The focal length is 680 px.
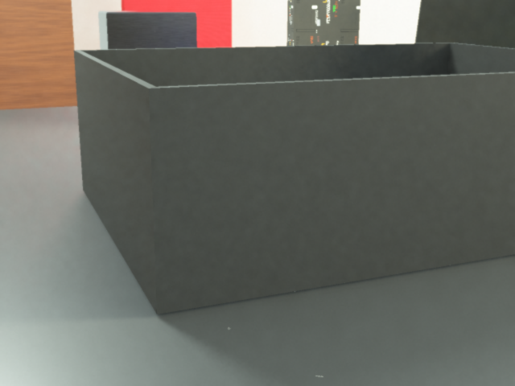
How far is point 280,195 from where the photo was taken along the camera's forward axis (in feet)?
1.21

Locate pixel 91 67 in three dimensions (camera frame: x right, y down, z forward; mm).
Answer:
(-118, -90, 482)

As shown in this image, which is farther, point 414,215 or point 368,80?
point 414,215

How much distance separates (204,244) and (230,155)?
0.05 meters

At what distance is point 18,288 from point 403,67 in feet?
1.45

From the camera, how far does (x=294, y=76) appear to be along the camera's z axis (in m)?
0.63

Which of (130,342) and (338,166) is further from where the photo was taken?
(338,166)

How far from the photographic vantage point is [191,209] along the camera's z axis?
352 mm

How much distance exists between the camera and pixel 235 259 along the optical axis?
0.37m

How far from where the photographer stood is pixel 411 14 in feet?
11.33

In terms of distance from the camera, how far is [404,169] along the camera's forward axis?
1.302 feet

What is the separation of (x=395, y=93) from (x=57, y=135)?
1.816 feet

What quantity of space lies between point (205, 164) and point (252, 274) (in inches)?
2.77

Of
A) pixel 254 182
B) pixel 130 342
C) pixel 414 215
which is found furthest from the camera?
pixel 414 215

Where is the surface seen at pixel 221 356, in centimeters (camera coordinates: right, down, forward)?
(-1.7, 7.8, 32.1)

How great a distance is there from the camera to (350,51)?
650 millimetres

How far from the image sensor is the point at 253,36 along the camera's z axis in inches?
137.97

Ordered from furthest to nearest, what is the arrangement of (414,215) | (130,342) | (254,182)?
(414,215), (254,182), (130,342)

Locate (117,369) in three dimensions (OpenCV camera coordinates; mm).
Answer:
(-64, 81, 310)

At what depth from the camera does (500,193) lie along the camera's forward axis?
43.1cm

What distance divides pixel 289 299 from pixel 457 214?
123 millimetres

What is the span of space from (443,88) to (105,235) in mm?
252
